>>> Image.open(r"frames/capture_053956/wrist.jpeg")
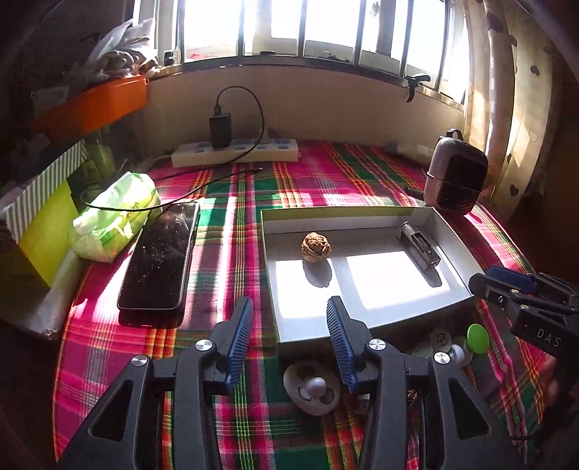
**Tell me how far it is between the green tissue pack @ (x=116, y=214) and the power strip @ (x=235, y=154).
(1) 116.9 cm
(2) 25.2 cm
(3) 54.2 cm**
2

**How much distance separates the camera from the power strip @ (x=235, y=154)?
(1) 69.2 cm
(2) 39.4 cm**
2

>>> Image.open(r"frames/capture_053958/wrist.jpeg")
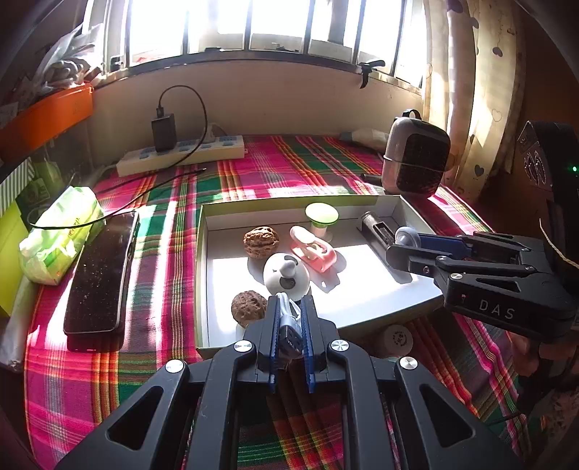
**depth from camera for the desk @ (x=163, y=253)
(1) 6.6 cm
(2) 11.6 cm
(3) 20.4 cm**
3

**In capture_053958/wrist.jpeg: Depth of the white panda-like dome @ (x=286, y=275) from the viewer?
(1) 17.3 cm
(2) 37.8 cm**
1

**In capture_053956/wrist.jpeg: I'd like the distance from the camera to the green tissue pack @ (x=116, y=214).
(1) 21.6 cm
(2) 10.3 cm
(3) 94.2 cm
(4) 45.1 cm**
1

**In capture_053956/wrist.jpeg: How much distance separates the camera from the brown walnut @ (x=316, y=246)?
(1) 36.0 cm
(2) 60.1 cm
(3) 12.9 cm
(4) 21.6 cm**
4

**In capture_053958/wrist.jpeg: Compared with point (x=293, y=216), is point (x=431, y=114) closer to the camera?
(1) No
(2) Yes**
1

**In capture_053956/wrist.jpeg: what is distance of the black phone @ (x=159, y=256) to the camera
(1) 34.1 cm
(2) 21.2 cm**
2

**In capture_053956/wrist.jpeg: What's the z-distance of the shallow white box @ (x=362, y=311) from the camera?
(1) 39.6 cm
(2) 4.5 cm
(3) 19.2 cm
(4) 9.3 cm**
3

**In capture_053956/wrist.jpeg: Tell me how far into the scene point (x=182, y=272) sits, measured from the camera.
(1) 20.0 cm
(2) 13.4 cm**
1

